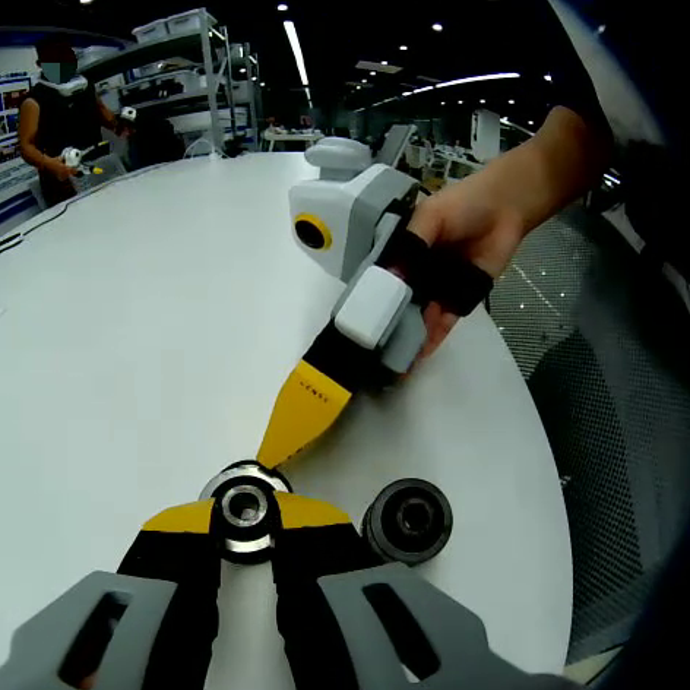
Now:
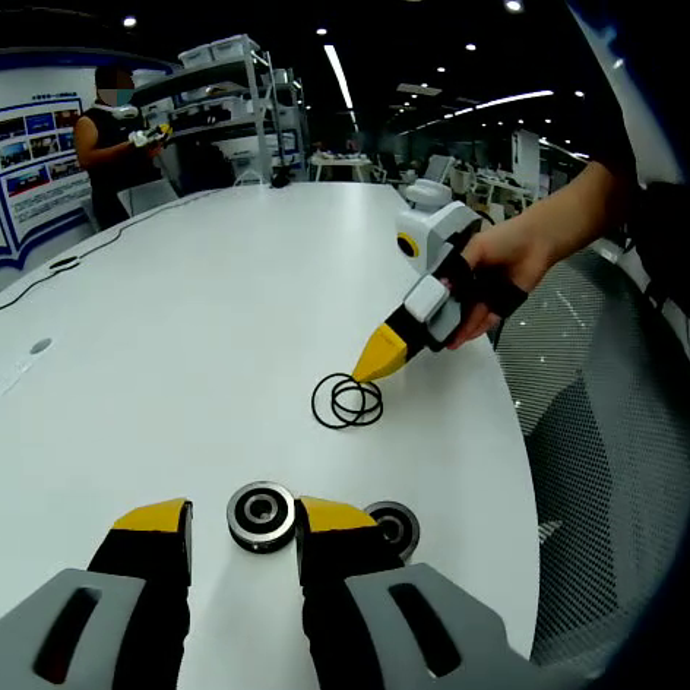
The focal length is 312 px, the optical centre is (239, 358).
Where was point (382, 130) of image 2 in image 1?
[337, 107]
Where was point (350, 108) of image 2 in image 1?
[305, 85]
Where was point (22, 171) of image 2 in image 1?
out of view
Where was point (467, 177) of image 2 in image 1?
[423, 152]
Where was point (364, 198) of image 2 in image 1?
hidden
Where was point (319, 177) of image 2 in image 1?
[271, 150]
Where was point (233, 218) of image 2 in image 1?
[184, 185]
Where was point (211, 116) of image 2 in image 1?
[162, 90]
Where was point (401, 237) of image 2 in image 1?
moved
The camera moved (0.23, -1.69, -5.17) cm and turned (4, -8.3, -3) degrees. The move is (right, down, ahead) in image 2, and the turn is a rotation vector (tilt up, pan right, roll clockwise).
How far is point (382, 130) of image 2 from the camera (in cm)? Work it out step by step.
Match in image 1: (337, 107)
Lens distortion: too large to triangulate
Depth by eye ≈ 427.5 cm
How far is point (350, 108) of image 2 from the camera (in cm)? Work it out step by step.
Match in image 1: (305, 85)
Lens distortion: too large to triangulate
Depth by eye ≈ 417.9 cm
